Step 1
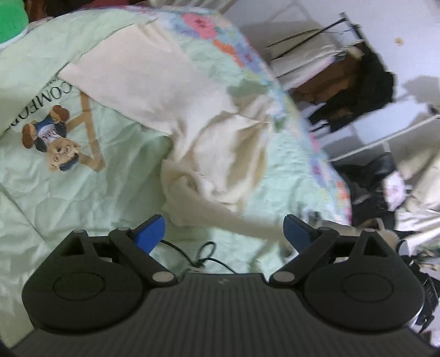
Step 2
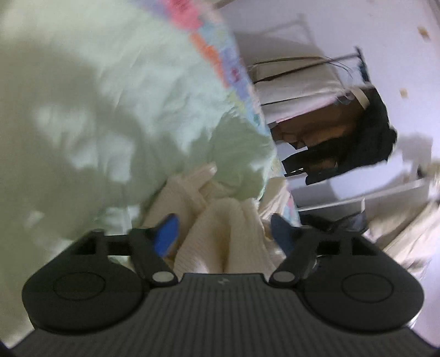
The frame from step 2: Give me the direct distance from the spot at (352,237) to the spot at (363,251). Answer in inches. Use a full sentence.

The direct distance between the spot at (352,237) and the spot at (363,251) works out to 0.4 inches.

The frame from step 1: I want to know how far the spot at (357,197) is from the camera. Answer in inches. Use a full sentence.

The camera's distance to the spot at (357,197) comes out to 51.8 inches.

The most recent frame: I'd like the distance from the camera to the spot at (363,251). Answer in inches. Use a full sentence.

From the lens, the spot at (363,251) is about 2.8 inches away.

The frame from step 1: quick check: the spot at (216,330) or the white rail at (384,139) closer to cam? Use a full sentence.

The nearer to the camera, of the spot at (216,330) and the white rail at (384,139), is the spot at (216,330).

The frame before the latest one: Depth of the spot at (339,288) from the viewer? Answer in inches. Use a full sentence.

The spot at (339,288) appears at a camera distance of 2.0 inches.

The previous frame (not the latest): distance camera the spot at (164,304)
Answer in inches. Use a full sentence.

The camera's distance to the spot at (164,304) comes out to 2.0 inches.

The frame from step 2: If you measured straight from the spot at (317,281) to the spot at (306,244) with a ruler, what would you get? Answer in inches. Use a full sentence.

The spot at (306,244) lies at a distance from the spot at (317,281) of about 1.1 inches.

